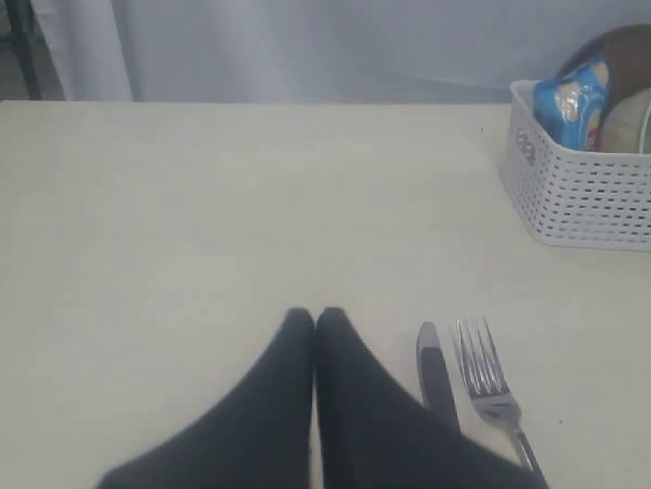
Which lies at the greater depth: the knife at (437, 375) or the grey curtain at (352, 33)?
The grey curtain.
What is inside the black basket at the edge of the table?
The basket is white, not black, and it holds a blue packet and some rounded items.
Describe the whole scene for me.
A pale, mostly empty tabletop stretches in front of a light grey-white curtain or sheet. Some cutlery lies near the front, and a container holding a few items stands at the back right. Two dark gripper fingers reach in from the bottom of the view.
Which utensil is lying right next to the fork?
A knife is lying just to the left of the fork.
